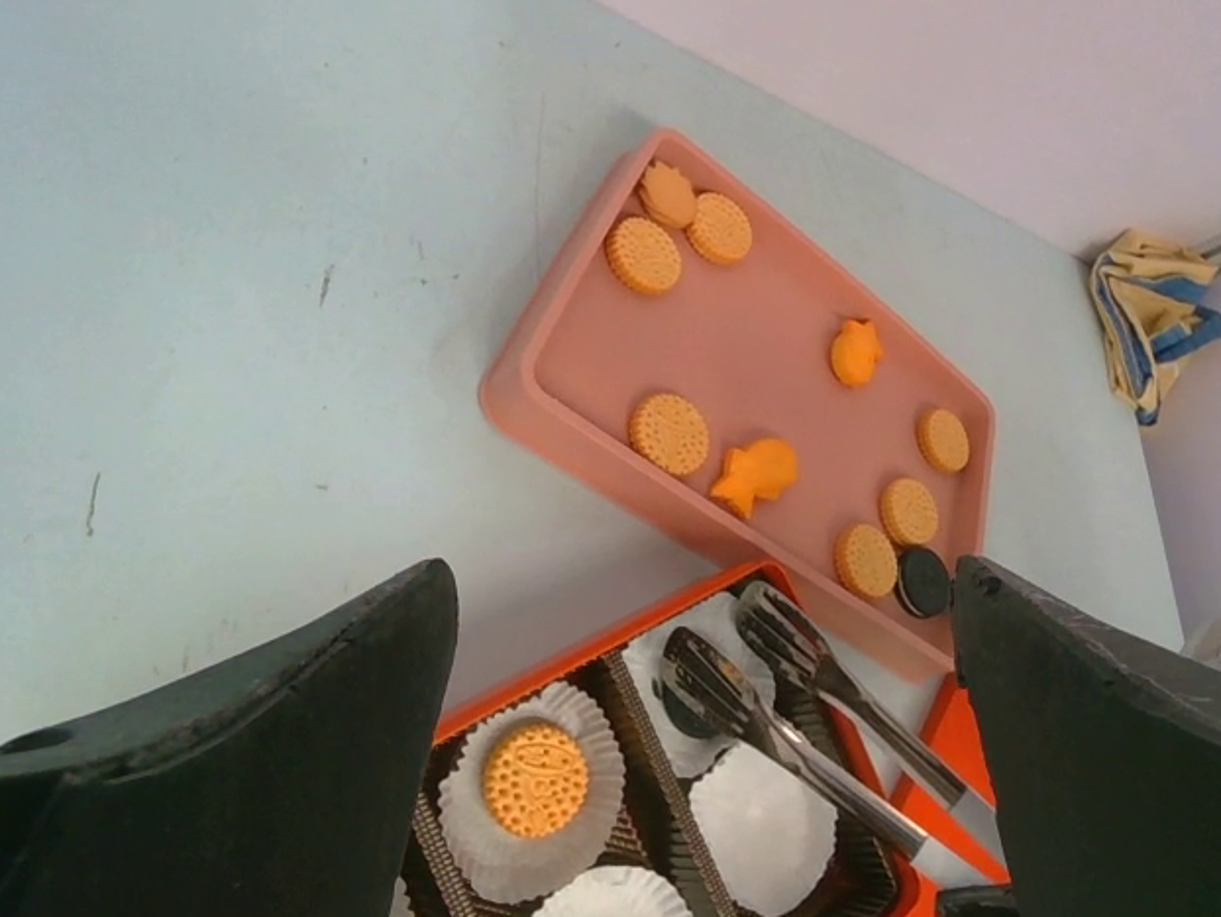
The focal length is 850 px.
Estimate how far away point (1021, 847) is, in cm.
11.7
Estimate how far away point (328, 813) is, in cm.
9.9
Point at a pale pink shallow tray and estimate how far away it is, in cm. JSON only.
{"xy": [721, 342], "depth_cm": 52.5}
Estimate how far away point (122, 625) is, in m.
0.318
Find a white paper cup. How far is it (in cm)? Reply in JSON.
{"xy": [519, 868], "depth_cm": 36.8}
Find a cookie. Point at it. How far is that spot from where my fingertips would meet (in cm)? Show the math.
Where the fingertips would meet: pixel (702, 575), depth: about 14.9 cm
Cookie: pixel (536, 776), depth: about 38.0 cm
Forward = object depth - fingertip depth = 38.0 - 14.9 = 23.1 cm
Right of the fingertips: about -7.7 cm
Down from the fingertips: about 11.9 cm
Straight-line distance = sqrt(forward^2 + right^2 + down^2) = sqrt(23.1^2 + (-7.7)^2 + 11.9^2) = 27.1 cm
